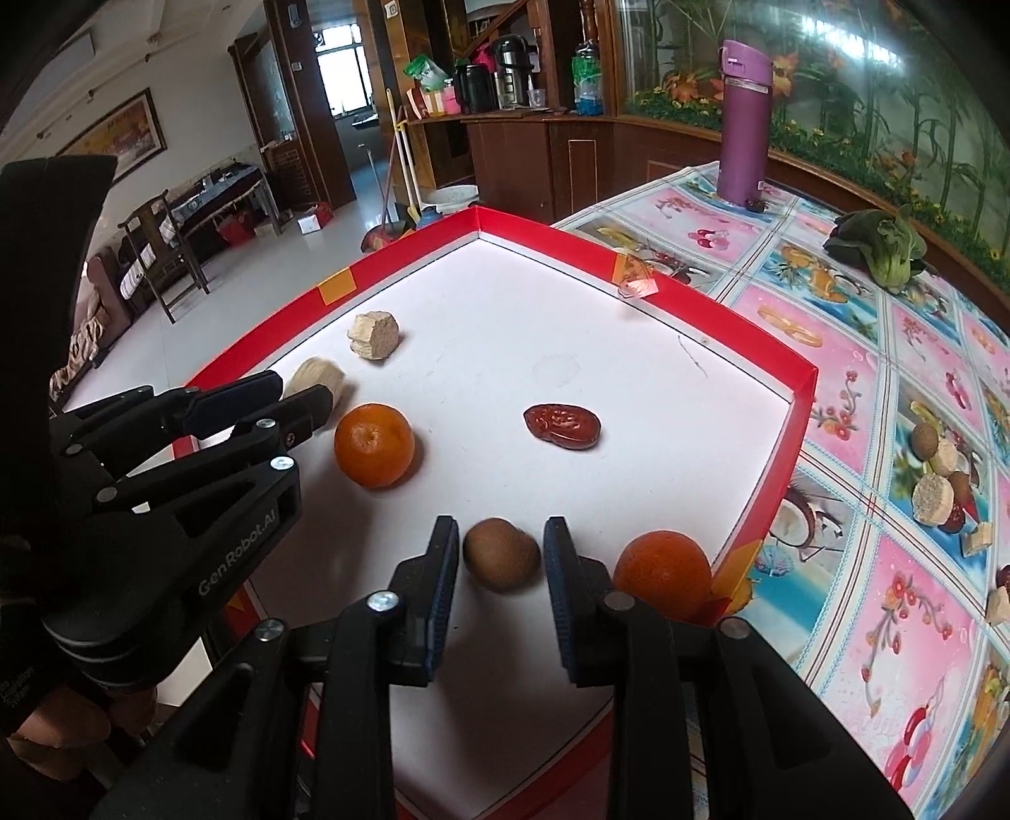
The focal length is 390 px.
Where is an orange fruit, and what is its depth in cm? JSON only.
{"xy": [373, 439], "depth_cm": 14.1}
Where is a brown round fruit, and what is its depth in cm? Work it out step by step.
Position in the image: (499, 553)
Edges: (466, 534), (531, 577)
Size in the image = sqrt((531 - 466)^2 + (577 - 534)^2) = 78 px
Actual size: about 2.5 cm
Depth = focal length * actual size / size in the image = 390 * 2.5 / 78 = 12.5 cm
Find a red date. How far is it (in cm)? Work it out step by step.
Position in the image: (566, 425)
Edges: (527, 427), (600, 427)
Size in the image = 600 - 527 = 73 px
Actual size: about 3.0 cm
Depth = focal length * actual size / size in the image = 390 * 3.0 / 73 = 16.0 cm
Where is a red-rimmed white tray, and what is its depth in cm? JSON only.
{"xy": [510, 314], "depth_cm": 22.1}
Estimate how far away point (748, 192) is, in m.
0.339
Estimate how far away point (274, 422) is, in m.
0.117
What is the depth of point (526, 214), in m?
1.433
